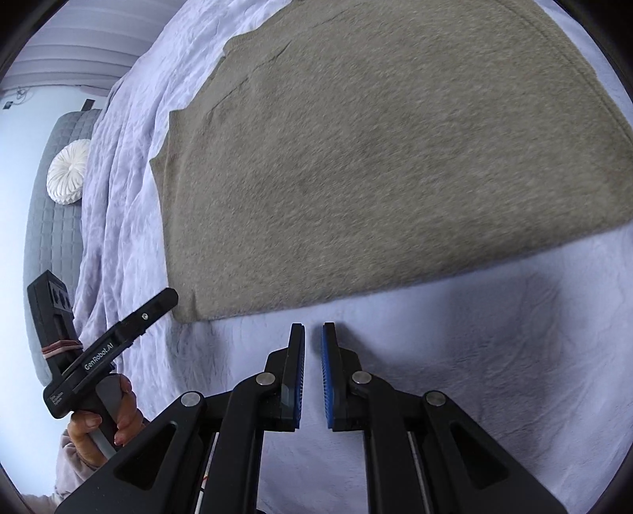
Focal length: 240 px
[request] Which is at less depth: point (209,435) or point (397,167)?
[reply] point (209,435)
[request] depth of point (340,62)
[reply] roughly 114 millimetres
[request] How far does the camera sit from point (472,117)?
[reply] roughly 81 millimetres
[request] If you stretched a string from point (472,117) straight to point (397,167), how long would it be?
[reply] roughly 50 millimetres
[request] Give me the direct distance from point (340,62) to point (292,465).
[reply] roughly 306 millimetres
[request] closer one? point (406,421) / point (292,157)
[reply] point (406,421)
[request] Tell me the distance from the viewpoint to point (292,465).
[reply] roughly 156 millimetres
